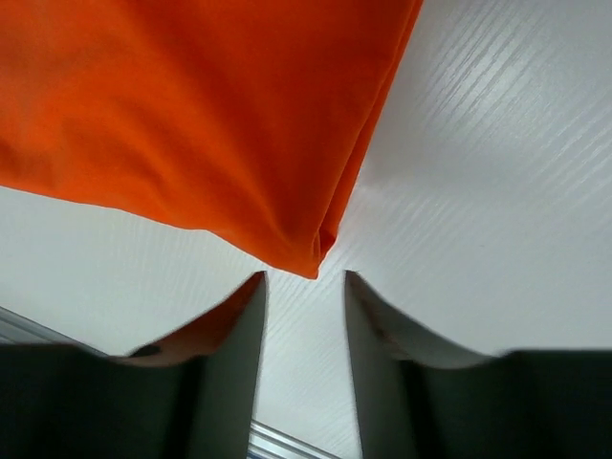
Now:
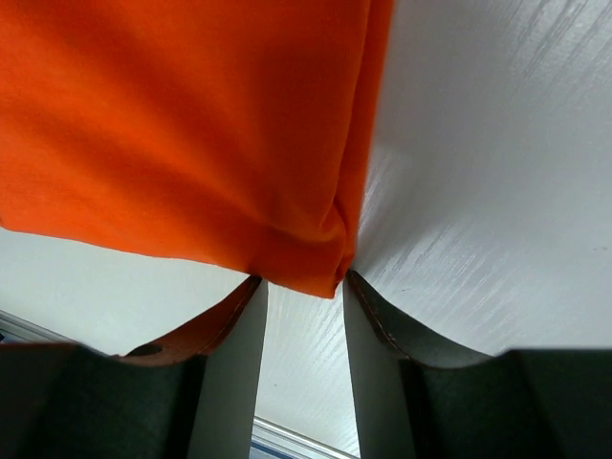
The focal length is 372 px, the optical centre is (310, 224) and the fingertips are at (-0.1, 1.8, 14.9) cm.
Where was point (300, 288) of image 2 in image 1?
[286, 267]
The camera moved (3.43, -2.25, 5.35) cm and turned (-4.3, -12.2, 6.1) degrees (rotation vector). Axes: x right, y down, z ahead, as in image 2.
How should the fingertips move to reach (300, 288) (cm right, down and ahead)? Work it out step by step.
Same point in image 1: (286, 267)
Lens distortion: small
Corrected for the turn = (286, 267) rotated by (4.3, 12.2, -6.1) degrees = (369, 237)
Shift in x = 369 - 300 = 69 px
Pixels from centre = 369 - 310 = 59 px
Depth = (focal length * move right - pixels from centre * move ahead) / shift = (372 * 3.43 - 59 * 5.35) / 69 = (1275.96 - 315.65) / 69 = 960.31 / 69 = 13.9 cm
Right of the camera = (x - centre x) * depth / focal length = (300 - 310) * 13.9 / 372 = -0.4 cm
Down from the camera = (y - centre y) * depth / focal length = (288 - 224) * 13.9 / 372 = 2.4 cm
Offset = (right, down, depth) - fingertips = (-0.4, 2.4, 13.9) - (-0.1, 1.8, 14.9) = (-0.3, 0.6, -1.0) cm
Between the fingers? yes
